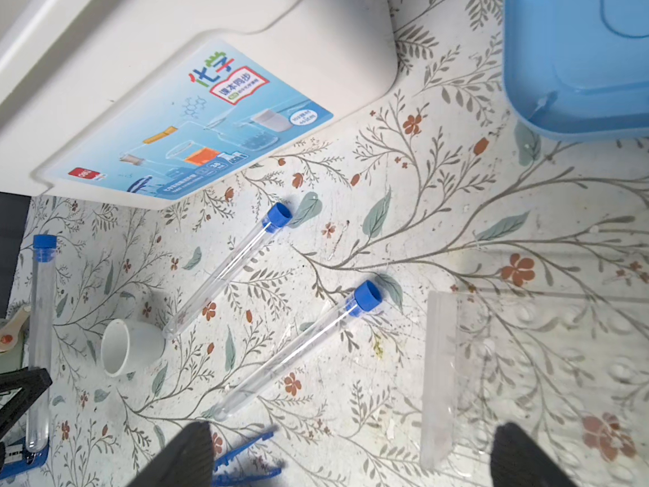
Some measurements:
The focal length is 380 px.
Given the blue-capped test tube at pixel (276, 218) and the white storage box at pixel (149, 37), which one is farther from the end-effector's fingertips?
blue-capped test tube
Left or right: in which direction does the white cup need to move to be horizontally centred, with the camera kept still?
right
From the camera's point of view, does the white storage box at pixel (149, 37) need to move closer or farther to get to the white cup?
farther
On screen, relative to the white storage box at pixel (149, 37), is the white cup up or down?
down
